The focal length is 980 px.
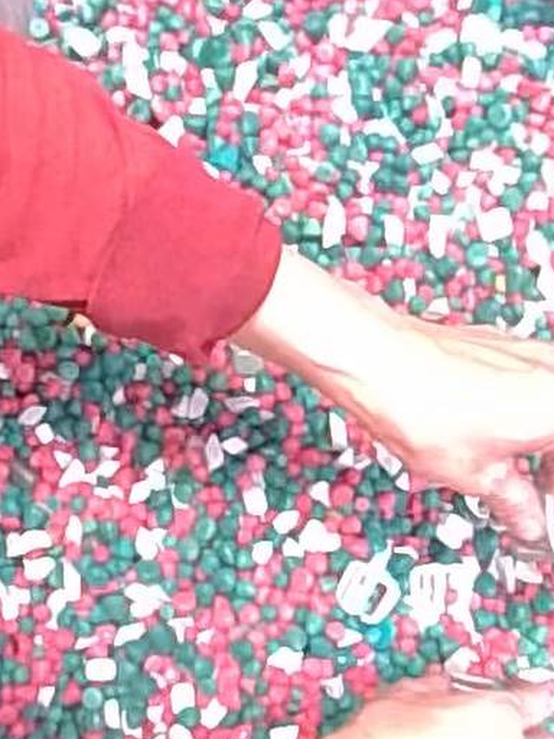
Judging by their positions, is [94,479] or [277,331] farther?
[94,479]

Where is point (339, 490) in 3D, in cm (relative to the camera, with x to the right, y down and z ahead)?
(3.1, 6.0, 47.8)

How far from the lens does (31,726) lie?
0.476 m

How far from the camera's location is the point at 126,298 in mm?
321

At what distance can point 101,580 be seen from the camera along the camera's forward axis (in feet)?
1.582

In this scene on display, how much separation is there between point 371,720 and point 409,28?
36.1 centimetres

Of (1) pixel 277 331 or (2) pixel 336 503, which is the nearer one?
(1) pixel 277 331

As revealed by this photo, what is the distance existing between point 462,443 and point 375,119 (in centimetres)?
24.4

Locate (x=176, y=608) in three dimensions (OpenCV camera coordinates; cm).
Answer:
(-5.0, 12.0, 48.4)

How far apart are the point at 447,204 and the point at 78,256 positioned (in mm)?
256

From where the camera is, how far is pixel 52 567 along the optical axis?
0.496m

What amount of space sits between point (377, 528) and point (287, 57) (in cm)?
26.1

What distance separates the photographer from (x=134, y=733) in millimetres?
469

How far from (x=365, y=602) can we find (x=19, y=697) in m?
0.179

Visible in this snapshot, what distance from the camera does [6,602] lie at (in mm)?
485

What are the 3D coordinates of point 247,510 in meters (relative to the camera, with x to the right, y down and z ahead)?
(-0.015, 0.071, 0.486)

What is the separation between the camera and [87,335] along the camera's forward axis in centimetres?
51.7

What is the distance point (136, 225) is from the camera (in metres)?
0.311

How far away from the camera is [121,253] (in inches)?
12.35

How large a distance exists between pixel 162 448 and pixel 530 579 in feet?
0.657
